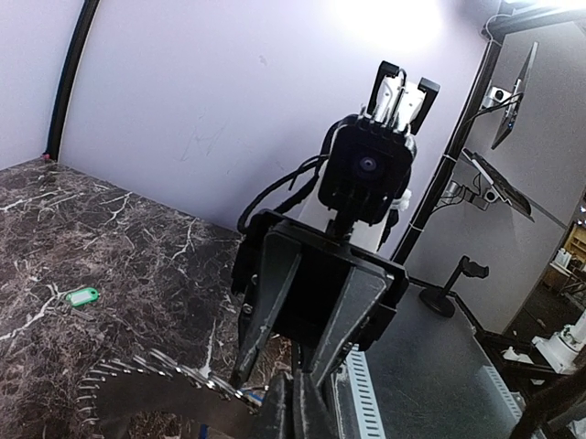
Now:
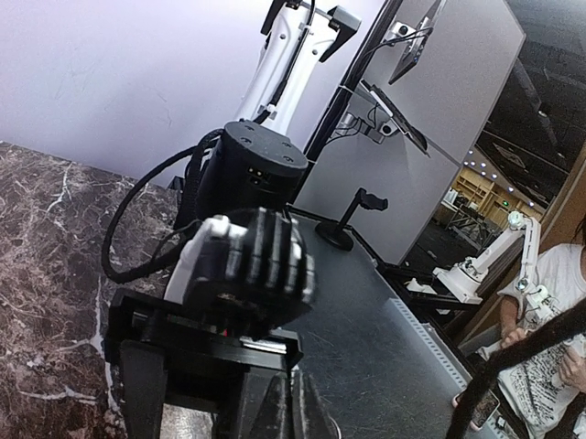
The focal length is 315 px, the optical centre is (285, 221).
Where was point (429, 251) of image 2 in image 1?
[539, 320]
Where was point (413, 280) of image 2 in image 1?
[510, 348]
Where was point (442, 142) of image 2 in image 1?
[547, 203]
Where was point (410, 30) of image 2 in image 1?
[506, 95]
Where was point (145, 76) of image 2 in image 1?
[264, 146]
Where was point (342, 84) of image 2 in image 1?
[446, 153]
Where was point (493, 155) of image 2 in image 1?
out of view
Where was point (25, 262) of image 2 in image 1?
[149, 298]
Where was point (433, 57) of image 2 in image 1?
[533, 116]
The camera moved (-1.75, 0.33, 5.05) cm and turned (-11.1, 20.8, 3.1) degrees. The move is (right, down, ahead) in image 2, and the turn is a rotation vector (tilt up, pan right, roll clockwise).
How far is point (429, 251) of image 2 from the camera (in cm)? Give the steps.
Same point in image 1: (539, 320)
Lens distortion: too large to triangulate
Depth by eye ≈ 426.4 cm
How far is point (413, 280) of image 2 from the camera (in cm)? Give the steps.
Same point in image 1: (510, 348)
Lens distortion: too large to triangulate
Depth by eye ≈ 78.3 cm
